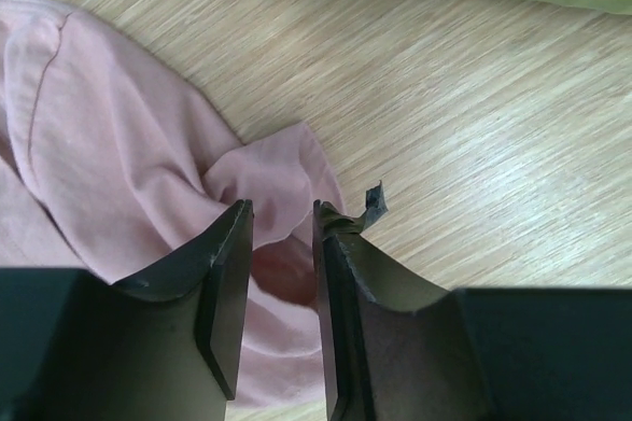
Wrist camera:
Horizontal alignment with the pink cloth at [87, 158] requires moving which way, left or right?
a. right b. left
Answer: b.
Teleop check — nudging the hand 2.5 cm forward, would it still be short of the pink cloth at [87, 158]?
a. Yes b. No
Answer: a.
